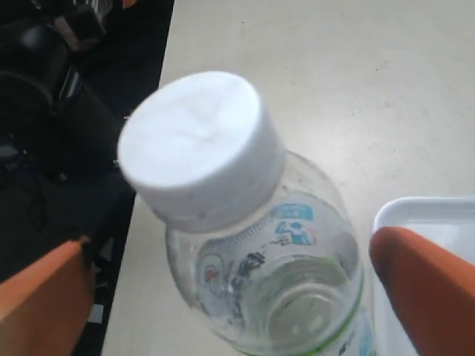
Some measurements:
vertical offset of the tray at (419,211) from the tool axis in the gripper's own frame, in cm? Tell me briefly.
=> It's 6.4cm down.
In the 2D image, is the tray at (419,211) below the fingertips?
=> No.
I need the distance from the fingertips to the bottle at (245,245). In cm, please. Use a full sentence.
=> The bottle at (245,245) is located 2.2cm from the end effector's fingertips.
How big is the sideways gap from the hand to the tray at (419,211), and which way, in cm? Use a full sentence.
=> The side-to-side move that centers the gripper on the tray at (419,211) is 14.5cm to the right.
